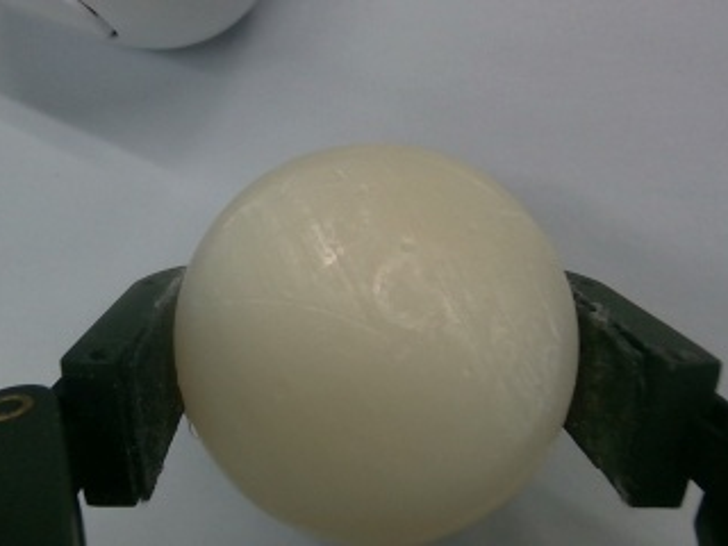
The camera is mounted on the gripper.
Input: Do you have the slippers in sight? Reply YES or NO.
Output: NO
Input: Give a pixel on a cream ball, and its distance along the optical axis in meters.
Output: (376, 342), 0.071 meters
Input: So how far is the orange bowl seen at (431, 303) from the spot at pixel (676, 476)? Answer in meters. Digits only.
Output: can't see any orange bowl
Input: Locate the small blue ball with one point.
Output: no small blue ball in this image
